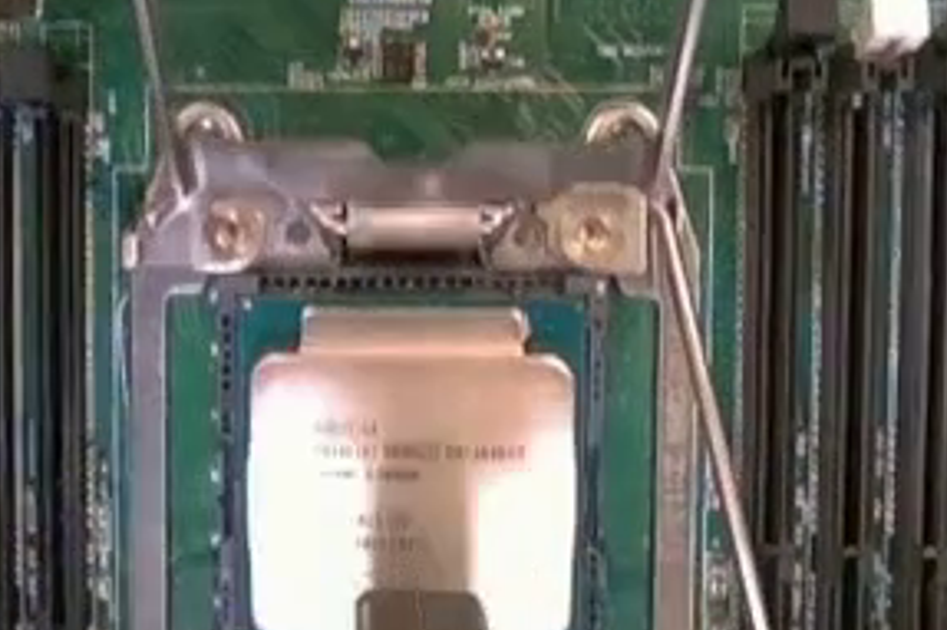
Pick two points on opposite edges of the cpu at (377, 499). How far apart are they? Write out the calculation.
True size ≈ 4.4 cm
Opposite edges: (245, 499), (579, 499)
Size in pixels = 579 - 245 = 334 px
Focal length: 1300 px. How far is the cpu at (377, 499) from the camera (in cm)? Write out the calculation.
Distance from the camera = focal length · true size / size in pixels = 1300 · 4.4 / 334 = 17.1 cm
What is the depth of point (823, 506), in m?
0.172
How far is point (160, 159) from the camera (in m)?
0.179
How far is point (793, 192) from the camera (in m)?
0.170
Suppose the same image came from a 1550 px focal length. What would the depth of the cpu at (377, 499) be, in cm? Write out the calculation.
Distance from the camera = focal length · true size / size in pixels = 1550 · 4.4 / 334 = 20.4 cm
